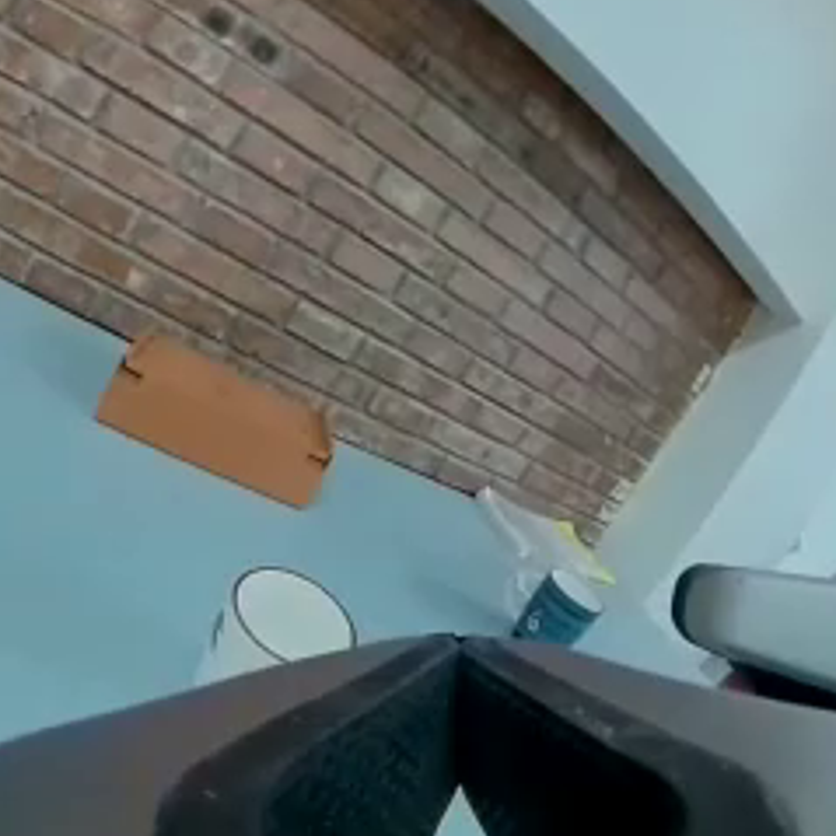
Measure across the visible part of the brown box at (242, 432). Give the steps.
Physical size ≈ 23.5 cm
Edges: (115, 371), (323, 472)
Apparent size = √((323 - 115)² + (472 - 371)²) = 231 px
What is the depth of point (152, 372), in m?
0.481
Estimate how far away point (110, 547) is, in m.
0.349
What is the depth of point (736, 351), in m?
1.073
